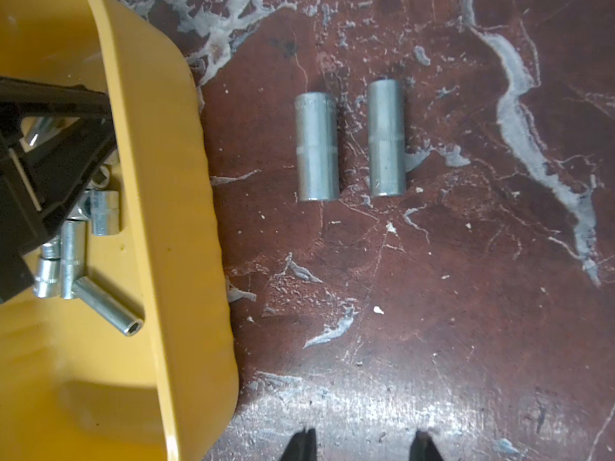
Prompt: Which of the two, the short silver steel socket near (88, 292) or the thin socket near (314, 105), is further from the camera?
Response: The short silver steel socket

